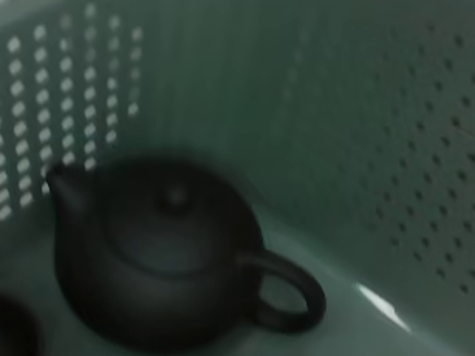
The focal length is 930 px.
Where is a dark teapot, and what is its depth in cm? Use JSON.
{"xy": [163, 259], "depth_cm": 34.2}
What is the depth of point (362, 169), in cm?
35.2
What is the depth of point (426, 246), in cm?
35.2
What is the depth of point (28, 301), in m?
0.374
